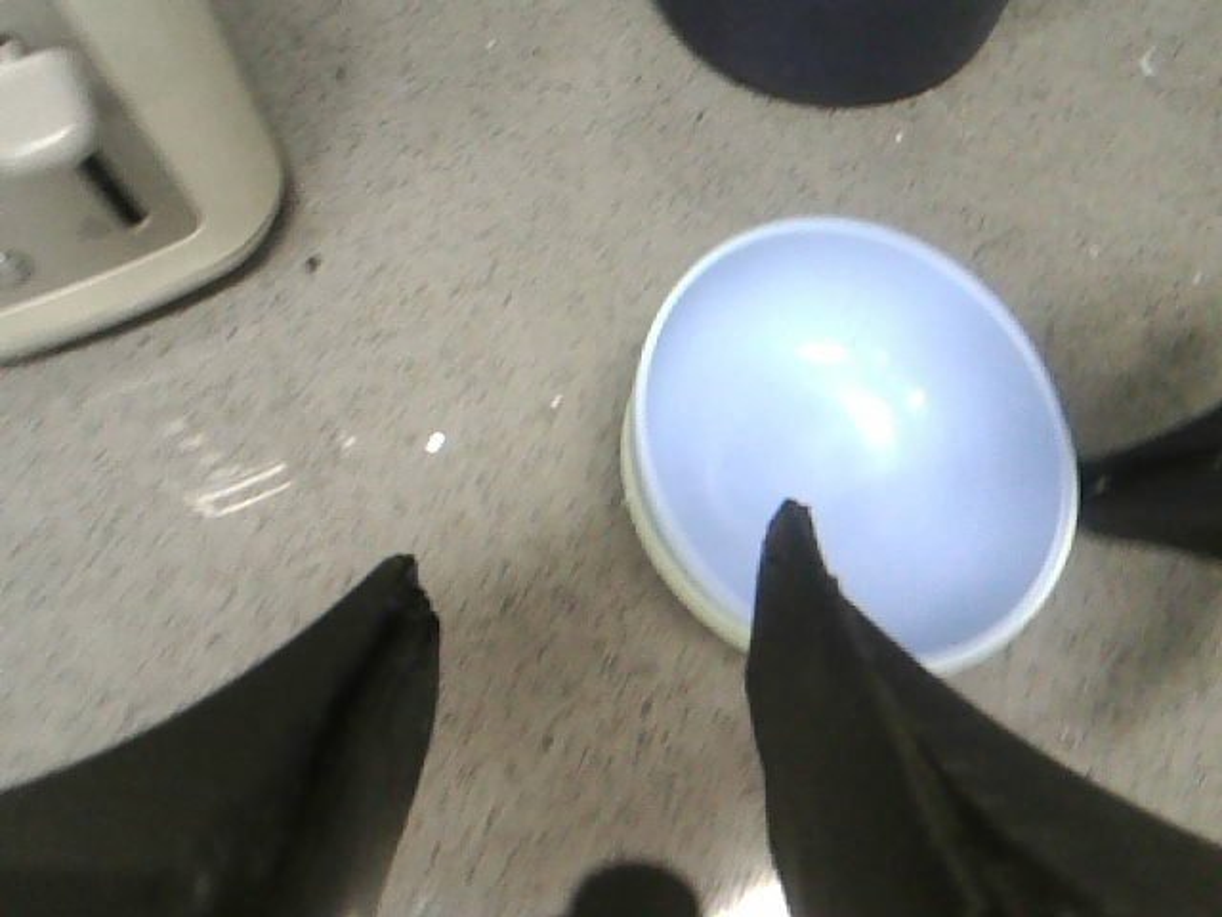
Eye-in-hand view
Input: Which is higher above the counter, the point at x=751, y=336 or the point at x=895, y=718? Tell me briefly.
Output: The one that's higher is the point at x=895, y=718.
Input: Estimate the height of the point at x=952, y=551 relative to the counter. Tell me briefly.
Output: Measured up from the counter, the point at x=952, y=551 is at 3.3 cm.
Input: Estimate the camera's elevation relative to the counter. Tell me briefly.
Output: The lens's height over the counter is 31.3 cm.
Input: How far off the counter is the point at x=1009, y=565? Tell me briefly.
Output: The point at x=1009, y=565 is 4.9 cm above the counter.
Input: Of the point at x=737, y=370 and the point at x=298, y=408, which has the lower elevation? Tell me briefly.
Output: The one that's lower is the point at x=298, y=408.
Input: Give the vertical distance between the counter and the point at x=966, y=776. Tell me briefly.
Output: Measured up from the counter, the point at x=966, y=776 is at 23.6 cm.
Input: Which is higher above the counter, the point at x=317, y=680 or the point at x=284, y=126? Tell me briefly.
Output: Of the point at x=317, y=680 and the point at x=284, y=126, the point at x=317, y=680 is higher.
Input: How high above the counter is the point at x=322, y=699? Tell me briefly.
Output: Measured up from the counter, the point at x=322, y=699 is at 22.9 cm.
